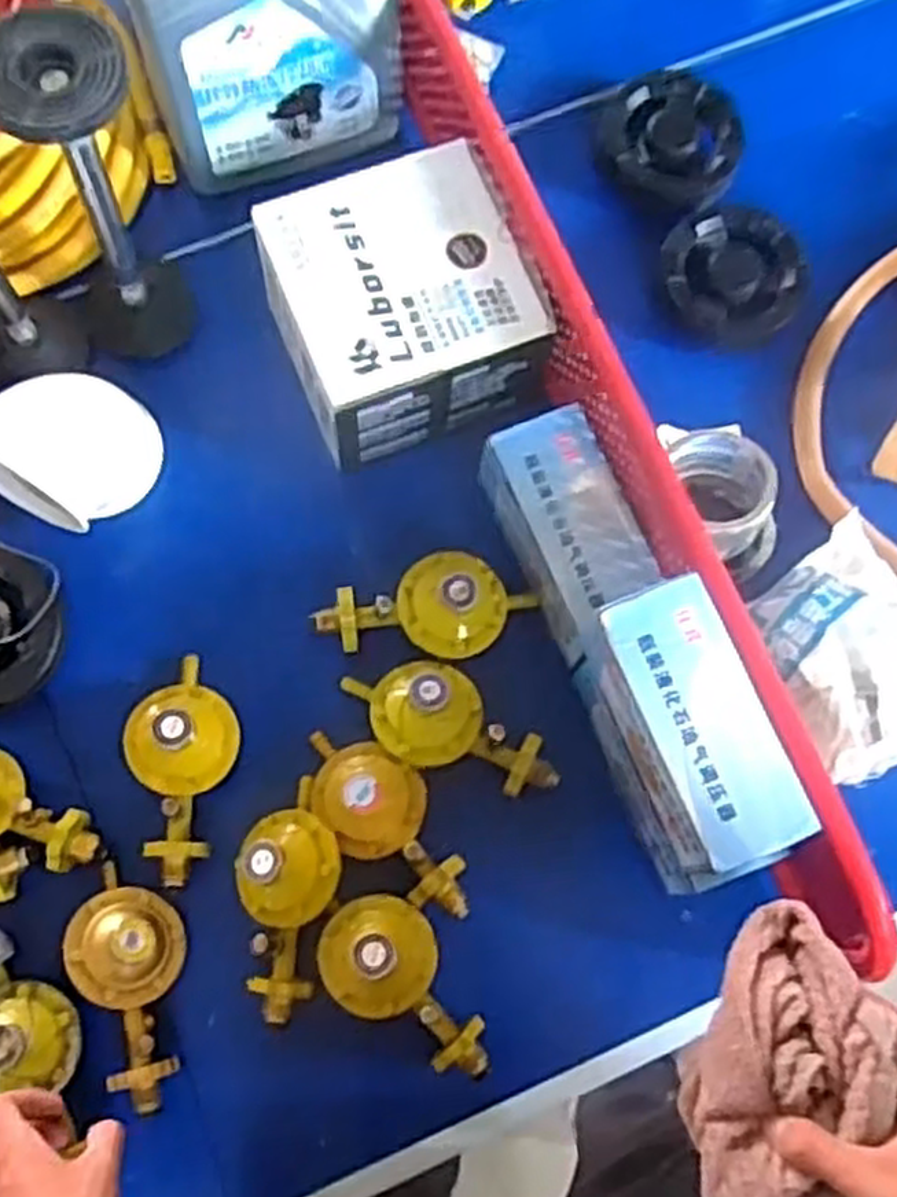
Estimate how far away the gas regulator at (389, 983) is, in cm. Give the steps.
Edges: (375, 894), (470, 1076)
Actual span ≈ 14.5 cm
Span in the image = sqrt((470 - 375)^2 + (1076 - 894)^2) = 205 px
Focal length ≈ 1030 px
Depth = focal length * actual span / span in the image = 1030 * 14.5 / 205 = 72.9 cm
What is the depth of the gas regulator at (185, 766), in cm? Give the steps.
Edges: (147, 695), (185, 885)
Actual span ≈ 14.3 cm
Span in the image = sqrt((185 - 147)^2 + (885 - 695)^2) = 194 px
Depth = focal length * actual span / span in the image = 1030 * 14.3 / 194 = 75.9 cm
